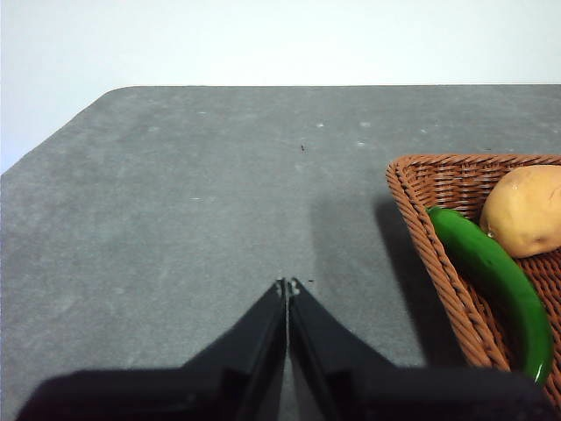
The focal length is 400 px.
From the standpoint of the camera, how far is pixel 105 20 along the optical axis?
2.170 ft

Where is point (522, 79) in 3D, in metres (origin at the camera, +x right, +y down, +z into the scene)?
(0.439, -0.245, 0.745)

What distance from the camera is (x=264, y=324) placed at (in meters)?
0.098

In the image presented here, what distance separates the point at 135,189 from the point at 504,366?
363 mm

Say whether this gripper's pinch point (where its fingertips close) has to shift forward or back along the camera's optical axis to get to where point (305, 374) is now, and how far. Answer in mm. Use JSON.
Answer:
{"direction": "back", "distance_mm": 38}

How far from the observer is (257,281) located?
1.001ft

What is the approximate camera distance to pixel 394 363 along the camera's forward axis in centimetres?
24.4

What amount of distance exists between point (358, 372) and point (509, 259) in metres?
0.247

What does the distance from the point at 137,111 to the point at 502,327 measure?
0.572 m

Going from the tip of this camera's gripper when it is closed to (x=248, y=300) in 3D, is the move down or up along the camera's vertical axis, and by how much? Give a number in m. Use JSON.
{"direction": "down", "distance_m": 0.038}

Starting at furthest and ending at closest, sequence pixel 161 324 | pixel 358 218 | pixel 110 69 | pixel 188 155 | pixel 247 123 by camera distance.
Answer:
pixel 110 69
pixel 247 123
pixel 188 155
pixel 358 218
pixel 161 324

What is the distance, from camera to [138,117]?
60.3 cm

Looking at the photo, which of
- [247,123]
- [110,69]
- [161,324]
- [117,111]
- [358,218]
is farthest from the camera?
[110,69]

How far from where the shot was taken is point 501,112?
24.02 inches

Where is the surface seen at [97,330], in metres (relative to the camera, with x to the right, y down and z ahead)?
(-0.125, 0.079, 0.265)

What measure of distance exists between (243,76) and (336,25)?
0.182m

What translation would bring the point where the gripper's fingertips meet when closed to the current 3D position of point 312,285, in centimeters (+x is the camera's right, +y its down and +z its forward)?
(1.9, 3.0, 16.8)

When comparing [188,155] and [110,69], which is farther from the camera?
[110,69]

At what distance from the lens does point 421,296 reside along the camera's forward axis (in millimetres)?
291

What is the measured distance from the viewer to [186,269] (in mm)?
315

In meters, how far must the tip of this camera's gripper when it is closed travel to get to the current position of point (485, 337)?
0.112

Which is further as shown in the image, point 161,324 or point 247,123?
point 247,123

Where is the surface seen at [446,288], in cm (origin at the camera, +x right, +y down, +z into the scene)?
(8.4, 4.1, 21.1)

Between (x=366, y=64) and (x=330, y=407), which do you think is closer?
(x=330, y=407)

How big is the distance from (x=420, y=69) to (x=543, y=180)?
0.503 m

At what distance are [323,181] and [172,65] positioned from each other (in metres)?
0.422

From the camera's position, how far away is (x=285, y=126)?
566 mm
